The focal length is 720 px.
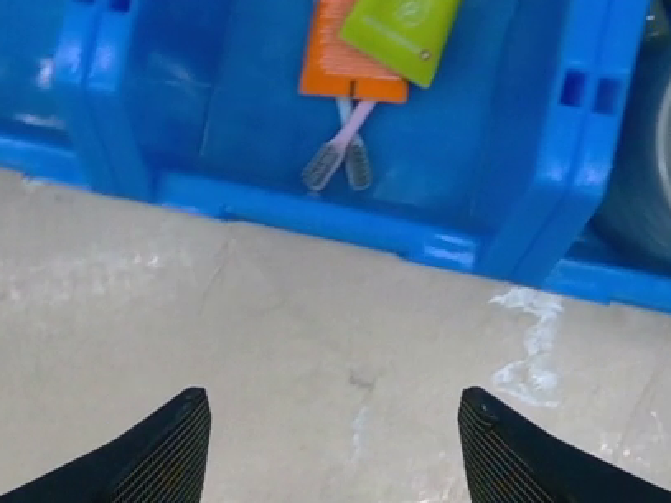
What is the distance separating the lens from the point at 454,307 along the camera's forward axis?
13.09 inches

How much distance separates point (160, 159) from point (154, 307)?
92 mm

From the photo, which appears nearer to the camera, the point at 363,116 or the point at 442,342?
the point at 363,116

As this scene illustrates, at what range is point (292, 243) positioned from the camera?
1.094 feet

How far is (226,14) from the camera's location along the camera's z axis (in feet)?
1.042

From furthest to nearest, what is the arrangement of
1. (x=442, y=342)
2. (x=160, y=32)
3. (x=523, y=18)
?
(x=442, y=342) → (x=523, y=18) → (x=160, y=32)

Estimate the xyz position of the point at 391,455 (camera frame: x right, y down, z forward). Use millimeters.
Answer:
(26, 96, 339)

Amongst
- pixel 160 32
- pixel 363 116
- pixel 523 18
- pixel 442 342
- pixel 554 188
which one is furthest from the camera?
pixel 442 342

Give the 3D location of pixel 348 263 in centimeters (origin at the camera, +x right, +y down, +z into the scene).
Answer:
(0.6, 0.5, 33.3)

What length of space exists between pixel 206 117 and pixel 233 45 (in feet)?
0.116

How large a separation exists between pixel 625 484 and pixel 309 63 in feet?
0.812

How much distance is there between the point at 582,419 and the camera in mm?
334

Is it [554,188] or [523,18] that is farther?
[523,18]

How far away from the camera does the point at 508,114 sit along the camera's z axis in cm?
27.5

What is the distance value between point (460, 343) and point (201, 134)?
15.3 cm

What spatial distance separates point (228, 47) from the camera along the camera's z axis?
32.4cm

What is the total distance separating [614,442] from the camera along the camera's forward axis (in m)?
0.334

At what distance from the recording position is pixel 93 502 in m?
0.083

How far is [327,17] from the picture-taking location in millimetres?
300

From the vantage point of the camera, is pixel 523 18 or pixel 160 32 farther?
pixel 523 18

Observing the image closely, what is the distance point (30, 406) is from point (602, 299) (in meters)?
0.264

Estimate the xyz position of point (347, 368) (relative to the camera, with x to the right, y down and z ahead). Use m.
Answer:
(0.005, 0.054, 0.337)

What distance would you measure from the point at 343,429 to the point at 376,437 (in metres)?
0.016
